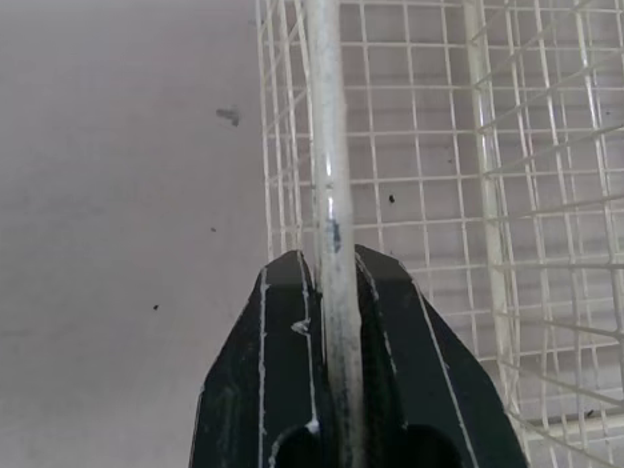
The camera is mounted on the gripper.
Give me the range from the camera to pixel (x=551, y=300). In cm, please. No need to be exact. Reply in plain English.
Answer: Pixel (x=551, y=300) lies at roughly 18 centimetres from the camera.
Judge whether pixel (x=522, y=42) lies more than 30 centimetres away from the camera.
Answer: no
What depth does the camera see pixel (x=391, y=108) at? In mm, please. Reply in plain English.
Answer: Seen from the camera, pixel (x=391, y=108) lies at a depth of 174 millimetres.
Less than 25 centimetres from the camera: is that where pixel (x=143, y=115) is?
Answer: yes
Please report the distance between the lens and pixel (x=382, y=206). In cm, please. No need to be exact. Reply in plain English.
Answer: From where the picture was taken, pixel (x=382, y=206) is about 17 centimetres away.
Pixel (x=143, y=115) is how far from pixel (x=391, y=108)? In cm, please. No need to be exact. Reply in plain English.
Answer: The direct distance between pixel (x=391, y=108) and pixel (x=143, y=115) works out to 8 centimetres.
